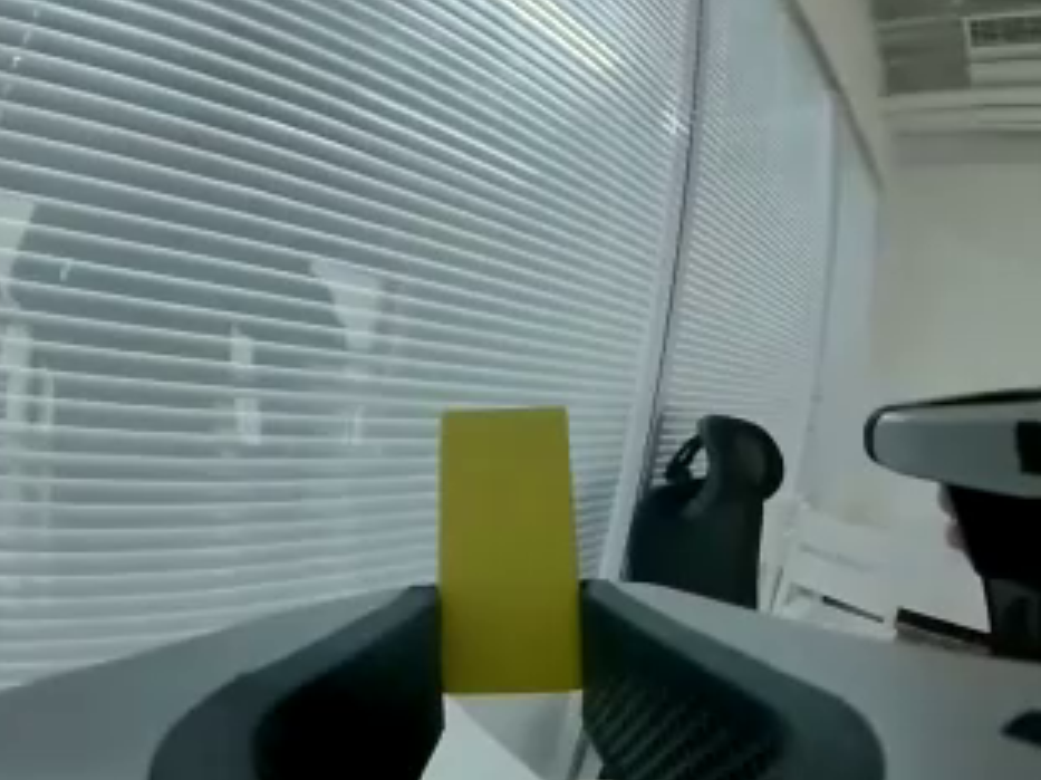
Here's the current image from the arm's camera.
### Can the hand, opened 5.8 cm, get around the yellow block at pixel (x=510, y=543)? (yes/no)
Yes.

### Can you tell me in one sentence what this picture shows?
A gripper holds a yellow block between its two dark fingers, in front of windows covered with horizontal blinds.

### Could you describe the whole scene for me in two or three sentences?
The view is from a gripper indoors, with its dark fingers holding a yellow block upright near the centre. Behind it, tall windows with horizontal blinds run back toward a pale wall, and a dark object with a looped handle stands to the right of the block. Part of a grey and black device sticks in from the right edge.

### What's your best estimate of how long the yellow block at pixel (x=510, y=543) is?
6.4 cm.

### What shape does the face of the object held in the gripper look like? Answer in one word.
Rectangle

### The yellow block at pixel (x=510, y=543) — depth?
10.8 cm.

